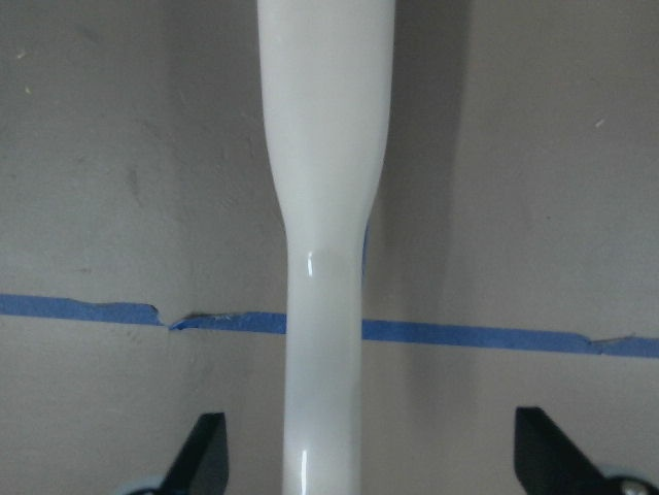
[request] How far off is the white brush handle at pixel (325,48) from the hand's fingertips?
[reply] 11.7 cm.
